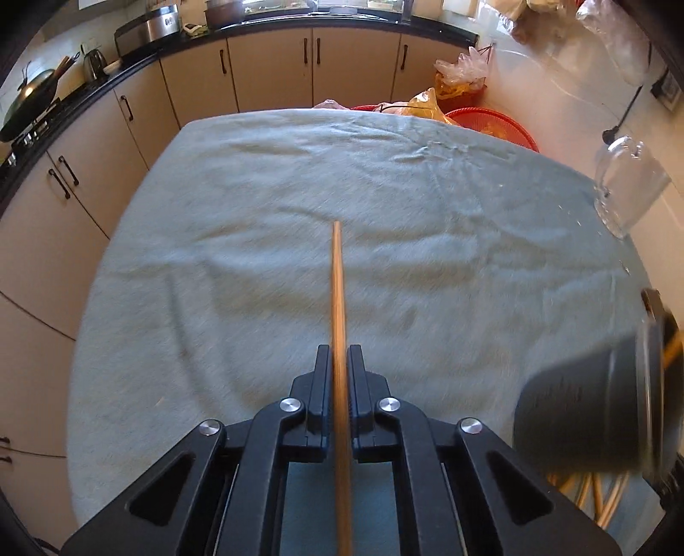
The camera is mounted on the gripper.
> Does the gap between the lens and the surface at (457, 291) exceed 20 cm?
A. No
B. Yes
A. No
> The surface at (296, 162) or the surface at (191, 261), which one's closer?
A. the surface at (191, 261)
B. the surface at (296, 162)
A. the surface at (191, 261)
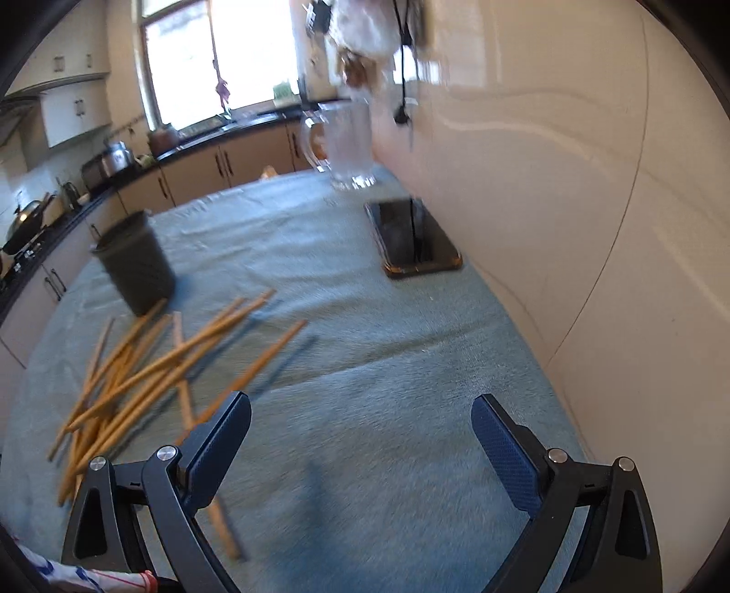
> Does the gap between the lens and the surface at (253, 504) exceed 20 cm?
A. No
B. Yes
A. No
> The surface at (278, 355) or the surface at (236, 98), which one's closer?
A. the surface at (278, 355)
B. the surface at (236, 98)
A. the surface at (278, 355)
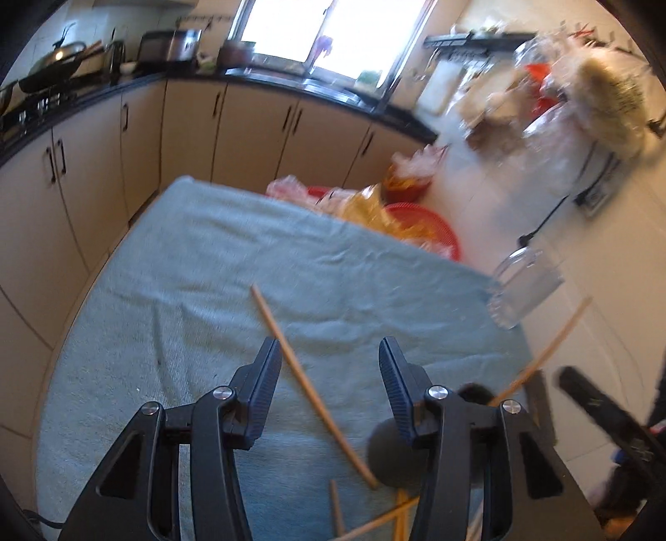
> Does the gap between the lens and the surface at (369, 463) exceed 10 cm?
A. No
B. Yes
B. Yes
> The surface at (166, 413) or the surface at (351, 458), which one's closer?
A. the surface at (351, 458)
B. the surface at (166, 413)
B. the surface at (166, 413)
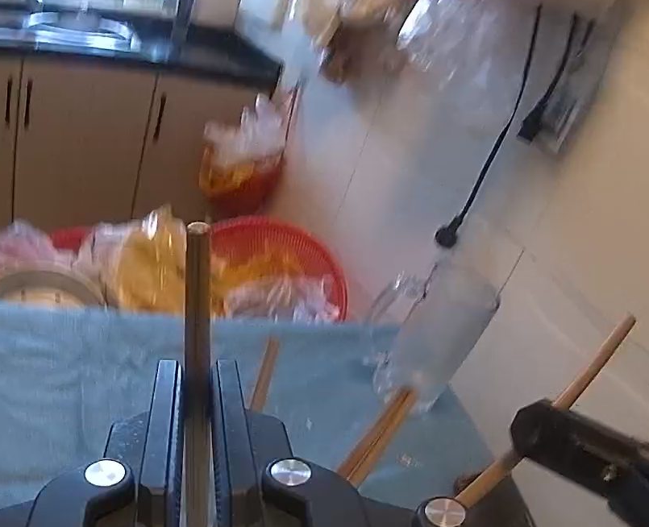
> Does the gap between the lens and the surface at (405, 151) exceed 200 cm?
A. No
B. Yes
A. No
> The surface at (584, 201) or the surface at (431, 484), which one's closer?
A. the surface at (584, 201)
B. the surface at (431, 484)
B. the surface at (431, 484)
